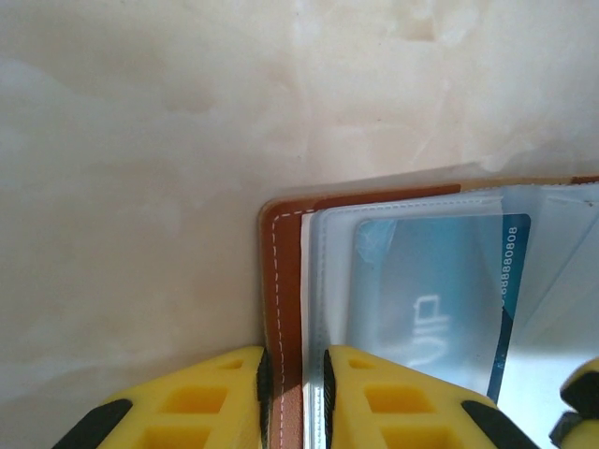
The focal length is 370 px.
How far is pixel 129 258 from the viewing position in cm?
7.2

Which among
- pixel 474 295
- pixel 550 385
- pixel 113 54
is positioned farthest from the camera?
pixel 550 385

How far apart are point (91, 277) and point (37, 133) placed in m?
0.03

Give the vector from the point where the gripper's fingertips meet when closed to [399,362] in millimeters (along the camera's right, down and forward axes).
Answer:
(28, 3, 7)

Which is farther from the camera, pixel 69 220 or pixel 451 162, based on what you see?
pixel 451 162

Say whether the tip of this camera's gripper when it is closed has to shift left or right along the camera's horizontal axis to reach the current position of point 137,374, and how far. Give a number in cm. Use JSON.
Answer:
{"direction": "left", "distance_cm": 3.5}

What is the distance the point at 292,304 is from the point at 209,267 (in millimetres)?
21

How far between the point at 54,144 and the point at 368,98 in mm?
64

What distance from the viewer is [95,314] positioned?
72 mm

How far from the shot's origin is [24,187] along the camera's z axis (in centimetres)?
6.1

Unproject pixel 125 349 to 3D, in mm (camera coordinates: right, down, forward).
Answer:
(-35, 26, 77)

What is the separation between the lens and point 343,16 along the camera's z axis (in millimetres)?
76

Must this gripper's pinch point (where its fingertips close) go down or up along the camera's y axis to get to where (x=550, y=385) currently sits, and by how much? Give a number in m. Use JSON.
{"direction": "down", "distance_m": 0.028}

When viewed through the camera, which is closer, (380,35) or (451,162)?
(380,35)

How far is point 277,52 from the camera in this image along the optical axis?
7.3cm

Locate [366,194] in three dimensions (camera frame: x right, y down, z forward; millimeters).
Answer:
(18, -8, 89)

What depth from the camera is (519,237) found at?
0.11 meters

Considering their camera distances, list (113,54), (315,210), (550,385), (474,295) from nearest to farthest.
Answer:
(113,54) < (315,210) < (474,295) < (550,385)

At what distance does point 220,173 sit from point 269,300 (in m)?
0.03

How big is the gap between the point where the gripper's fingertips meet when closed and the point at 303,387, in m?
0.007

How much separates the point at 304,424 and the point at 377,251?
1.98 inches

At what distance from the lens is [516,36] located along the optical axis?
9.8 centimetres

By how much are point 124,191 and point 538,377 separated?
0.16m

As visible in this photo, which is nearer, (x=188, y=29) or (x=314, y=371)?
(x=188, y=29)

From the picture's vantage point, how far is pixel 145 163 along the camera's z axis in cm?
6.8

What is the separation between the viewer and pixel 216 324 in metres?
0.09

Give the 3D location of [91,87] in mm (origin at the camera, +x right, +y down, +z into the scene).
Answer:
(-34, -24, 61)
